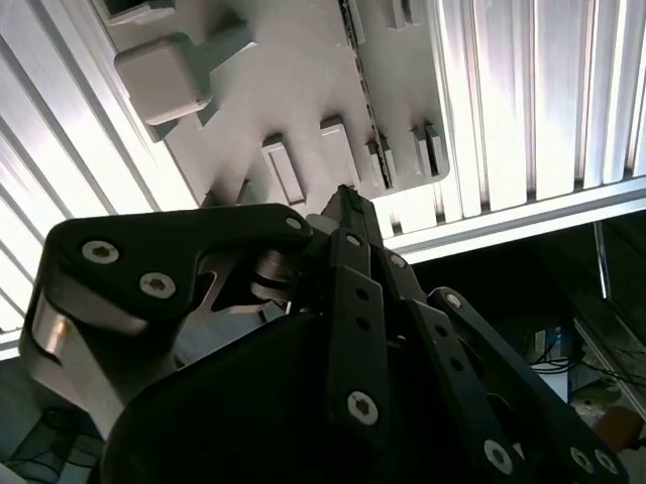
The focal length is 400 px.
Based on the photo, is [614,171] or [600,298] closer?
[614,171]

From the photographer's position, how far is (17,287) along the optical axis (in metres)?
0.401

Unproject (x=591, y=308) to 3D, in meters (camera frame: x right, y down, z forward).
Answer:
(0.896, 0.230, 1.312)

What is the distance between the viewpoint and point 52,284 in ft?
0.239

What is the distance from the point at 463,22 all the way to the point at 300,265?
0.243 metres

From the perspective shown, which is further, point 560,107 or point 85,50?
point 560,107

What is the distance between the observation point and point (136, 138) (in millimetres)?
316

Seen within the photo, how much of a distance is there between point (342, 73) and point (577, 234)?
1.287 m

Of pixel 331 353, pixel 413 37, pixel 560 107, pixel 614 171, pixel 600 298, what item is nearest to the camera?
pixel 331 353

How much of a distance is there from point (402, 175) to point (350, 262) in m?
0.232

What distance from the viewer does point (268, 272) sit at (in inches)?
4.42

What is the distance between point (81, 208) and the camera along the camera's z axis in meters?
0.351

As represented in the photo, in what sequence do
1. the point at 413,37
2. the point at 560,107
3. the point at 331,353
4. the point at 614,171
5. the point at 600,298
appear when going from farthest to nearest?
the point at 600,298 > the point at 614,171 > the point at 560,107 > the point at 413,37 > the point at 331,353

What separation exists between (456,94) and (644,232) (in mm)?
1169

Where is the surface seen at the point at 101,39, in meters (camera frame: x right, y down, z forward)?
(-0.154, -0.140, 0.277)

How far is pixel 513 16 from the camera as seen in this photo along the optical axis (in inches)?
10.57

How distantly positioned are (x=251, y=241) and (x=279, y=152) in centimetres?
21.5

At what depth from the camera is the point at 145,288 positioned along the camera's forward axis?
74 millimetres

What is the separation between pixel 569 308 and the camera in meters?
1.120

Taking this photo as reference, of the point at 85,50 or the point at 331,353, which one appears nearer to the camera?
the point at 331,353

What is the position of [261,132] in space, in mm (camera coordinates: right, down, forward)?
(-46, -82, 308)

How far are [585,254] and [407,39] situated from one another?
1.322 meters

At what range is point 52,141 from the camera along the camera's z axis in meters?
0.318
